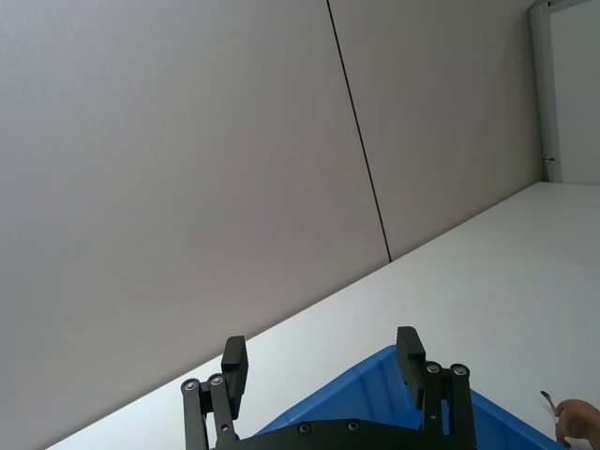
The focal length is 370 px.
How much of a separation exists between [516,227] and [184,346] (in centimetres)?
58.4

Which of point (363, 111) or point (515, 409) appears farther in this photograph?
point (363, 111)

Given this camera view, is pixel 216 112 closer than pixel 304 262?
Yes

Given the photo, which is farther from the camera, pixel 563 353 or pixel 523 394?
pixel 563 353

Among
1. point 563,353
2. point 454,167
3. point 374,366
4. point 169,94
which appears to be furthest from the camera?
point 454,167

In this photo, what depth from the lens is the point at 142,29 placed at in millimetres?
437

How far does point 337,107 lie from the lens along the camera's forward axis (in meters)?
0.569

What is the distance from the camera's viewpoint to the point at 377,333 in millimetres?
484

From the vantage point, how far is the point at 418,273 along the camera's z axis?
0.600m

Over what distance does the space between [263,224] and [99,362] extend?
278 millimetres

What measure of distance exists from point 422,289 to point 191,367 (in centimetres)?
35.5

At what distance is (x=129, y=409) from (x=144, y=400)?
19 mm

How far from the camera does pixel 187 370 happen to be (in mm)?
522

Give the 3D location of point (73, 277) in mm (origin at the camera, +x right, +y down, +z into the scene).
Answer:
(-274, 69, 440)

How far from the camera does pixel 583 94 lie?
68.1cm

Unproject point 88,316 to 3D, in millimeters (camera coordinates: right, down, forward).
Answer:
(-264, 120, 454)

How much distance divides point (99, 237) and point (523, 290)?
54.4 cm

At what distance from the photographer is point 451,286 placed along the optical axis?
53.6 cm

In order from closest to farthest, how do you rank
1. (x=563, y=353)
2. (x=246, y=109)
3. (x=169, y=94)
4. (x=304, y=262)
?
(x=563, y=353)
(x=169, y=94)
(x=246, y=109)
(x=304, y=262)

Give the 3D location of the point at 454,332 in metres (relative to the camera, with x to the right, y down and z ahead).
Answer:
(0.185, 0.137, 0.445)

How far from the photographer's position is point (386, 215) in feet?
2.112

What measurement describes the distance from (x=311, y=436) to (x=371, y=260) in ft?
1.789

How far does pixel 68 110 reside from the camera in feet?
1.364
